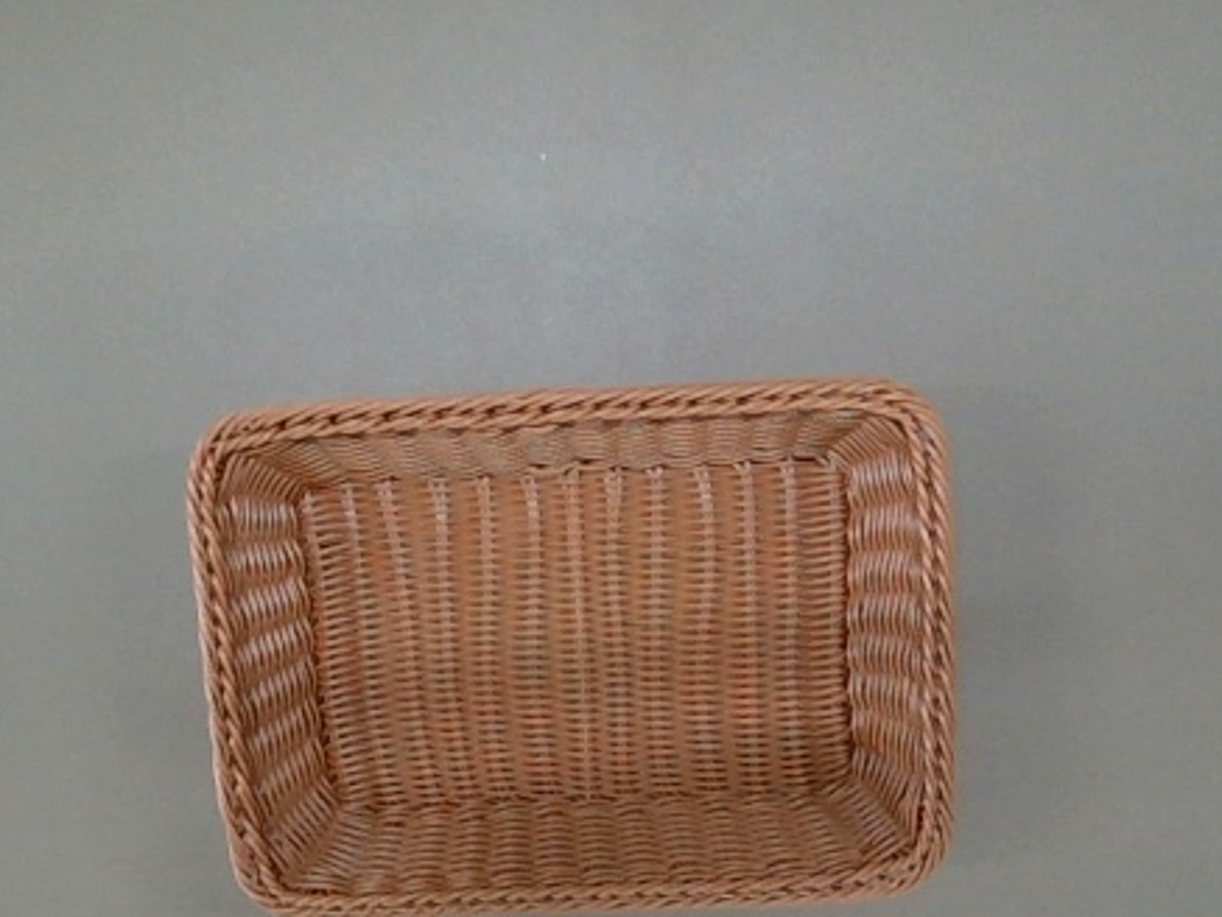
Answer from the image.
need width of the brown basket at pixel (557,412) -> Around 23.6 centimetres, I'd say.
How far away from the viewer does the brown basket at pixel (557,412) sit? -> I'd estimate 48.9 centimetres.
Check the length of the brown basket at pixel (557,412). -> Around 34.0 centimetres, longest side.
